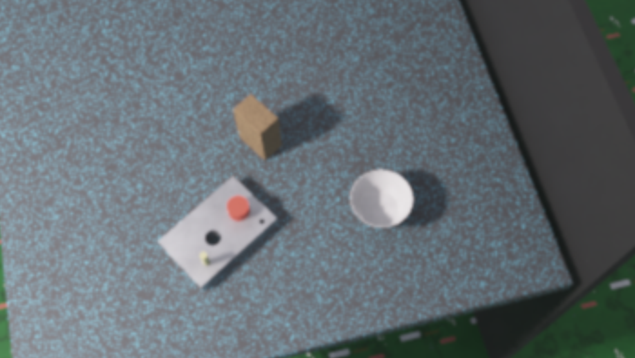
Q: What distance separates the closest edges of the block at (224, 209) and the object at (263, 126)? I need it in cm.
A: around 6 centimetres
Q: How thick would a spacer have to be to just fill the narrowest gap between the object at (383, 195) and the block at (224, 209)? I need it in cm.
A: around 11 centimetres
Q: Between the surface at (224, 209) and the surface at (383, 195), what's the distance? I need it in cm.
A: around 25 centimetres
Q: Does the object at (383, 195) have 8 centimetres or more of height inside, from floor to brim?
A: no
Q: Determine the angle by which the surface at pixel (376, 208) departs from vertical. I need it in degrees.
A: around 90°
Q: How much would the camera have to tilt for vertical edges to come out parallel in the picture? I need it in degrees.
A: around 65°
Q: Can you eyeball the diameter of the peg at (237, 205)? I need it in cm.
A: around 3 centimetres
